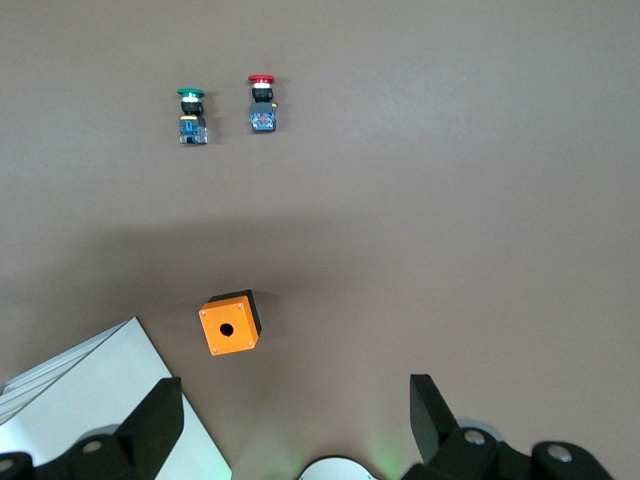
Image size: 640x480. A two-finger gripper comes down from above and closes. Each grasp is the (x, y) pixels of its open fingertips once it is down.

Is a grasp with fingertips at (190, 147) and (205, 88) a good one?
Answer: Yes

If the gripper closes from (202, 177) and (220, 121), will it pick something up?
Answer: No

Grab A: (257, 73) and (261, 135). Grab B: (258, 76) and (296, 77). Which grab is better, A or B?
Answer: A

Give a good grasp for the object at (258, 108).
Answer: [[246, 104], [283, 103]]

